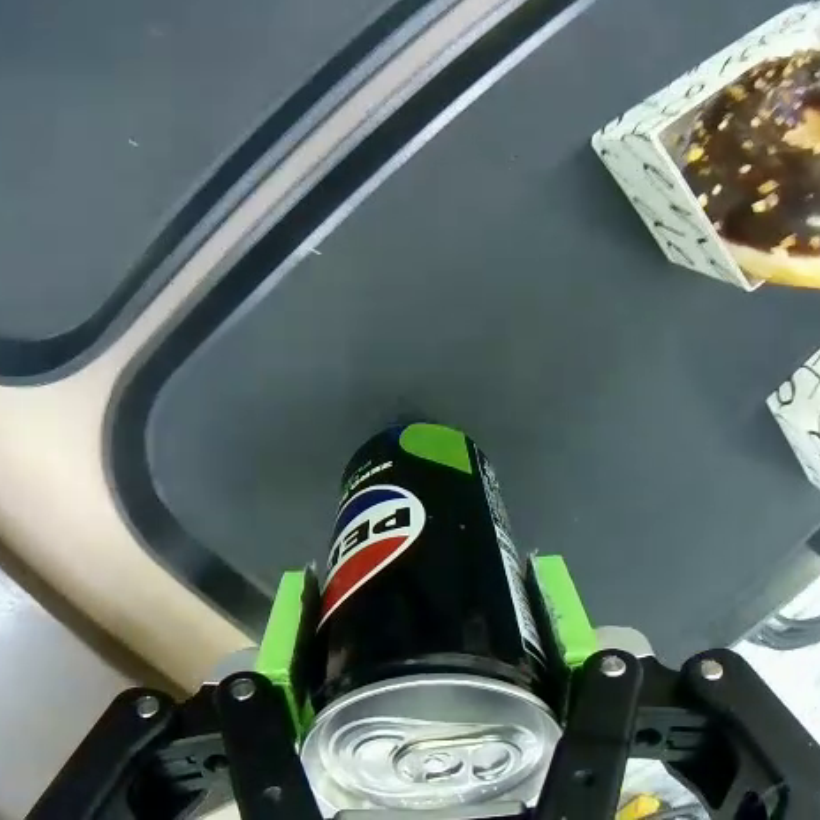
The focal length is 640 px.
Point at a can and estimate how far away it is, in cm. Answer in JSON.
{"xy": [435, 718], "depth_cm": 9.3}
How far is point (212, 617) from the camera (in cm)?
25.6
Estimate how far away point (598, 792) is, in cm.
7.0
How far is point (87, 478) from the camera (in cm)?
22.9
